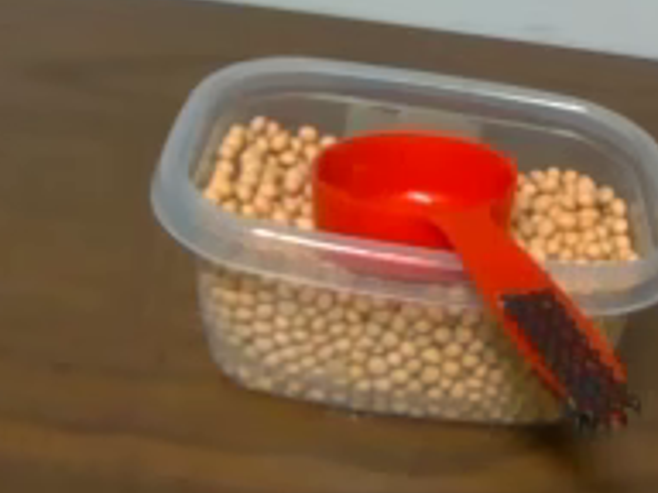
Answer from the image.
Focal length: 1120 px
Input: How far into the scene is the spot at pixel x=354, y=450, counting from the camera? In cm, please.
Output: In this image, the depth of the spot at pixel x=354, y=450 is roughly 34.1cm.
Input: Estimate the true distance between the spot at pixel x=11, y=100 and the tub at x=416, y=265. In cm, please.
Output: As the crow flies, the spot at pixel x=11, y=100 to the tub at x=416, y=265 is 26.1cm.
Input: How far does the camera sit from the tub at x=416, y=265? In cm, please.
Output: The depth of the tub at x=416, y=265 is 30.2cm.
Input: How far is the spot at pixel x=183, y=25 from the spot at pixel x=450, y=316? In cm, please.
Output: The real-world distance between the spot at pixel x=183, y=25 and the spot at pixel x=450, y=316 is approximately 31.3cm.
